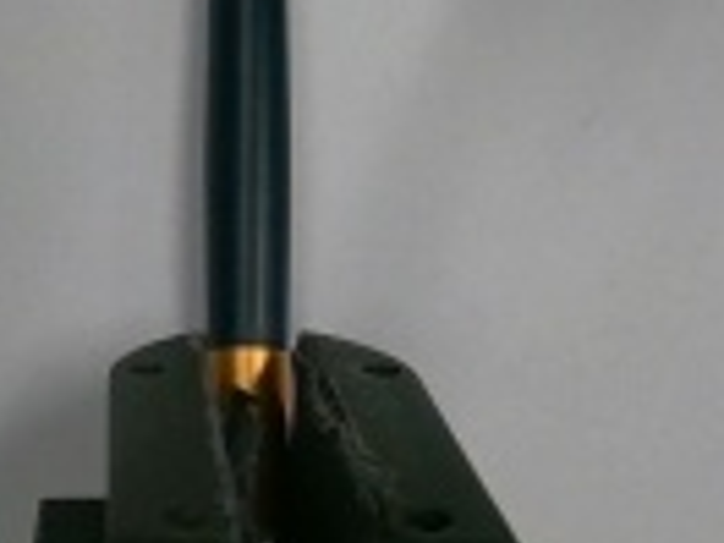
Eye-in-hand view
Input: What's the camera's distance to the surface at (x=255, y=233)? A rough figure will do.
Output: About 4 in
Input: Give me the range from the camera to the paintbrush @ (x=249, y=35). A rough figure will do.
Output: About 5 in
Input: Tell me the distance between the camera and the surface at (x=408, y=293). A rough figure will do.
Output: About 5 in
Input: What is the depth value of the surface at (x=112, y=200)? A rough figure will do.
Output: About 4 in
